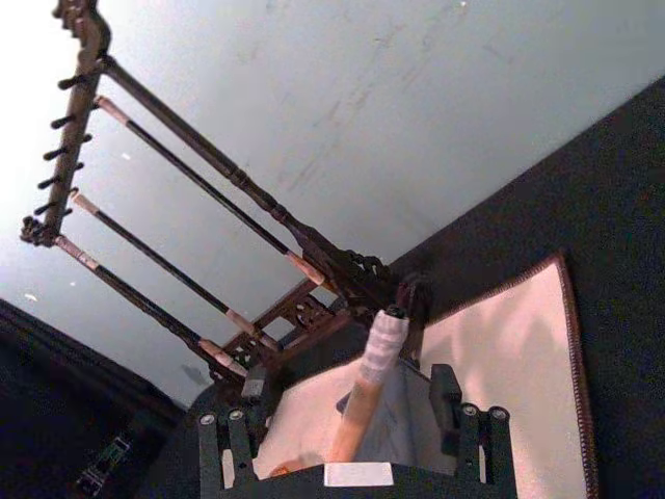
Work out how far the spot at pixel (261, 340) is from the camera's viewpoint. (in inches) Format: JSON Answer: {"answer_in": 16.7}
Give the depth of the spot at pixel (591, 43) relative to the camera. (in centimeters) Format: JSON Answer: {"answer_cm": 32.6}
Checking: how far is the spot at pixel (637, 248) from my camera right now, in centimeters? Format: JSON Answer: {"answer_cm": 23.4}
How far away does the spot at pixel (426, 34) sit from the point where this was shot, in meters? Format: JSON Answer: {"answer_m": 0.360}
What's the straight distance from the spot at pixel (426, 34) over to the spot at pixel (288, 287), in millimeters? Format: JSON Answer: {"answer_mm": 404}
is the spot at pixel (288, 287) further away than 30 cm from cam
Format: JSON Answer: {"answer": true}
